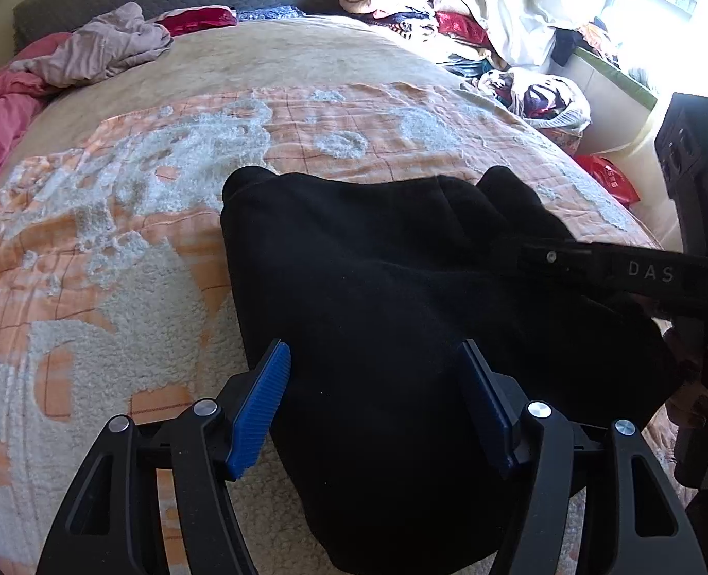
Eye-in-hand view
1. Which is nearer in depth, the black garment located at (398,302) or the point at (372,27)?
the black garment located at (398,302)
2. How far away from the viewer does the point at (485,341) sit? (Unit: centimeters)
13.6 centimeters
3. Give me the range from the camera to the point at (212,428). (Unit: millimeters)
70 millimeters
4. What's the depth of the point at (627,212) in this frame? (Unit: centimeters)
35.2 centimeters
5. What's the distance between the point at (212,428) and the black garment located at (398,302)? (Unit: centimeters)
9.9 centimeters
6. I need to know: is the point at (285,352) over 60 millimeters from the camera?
yes
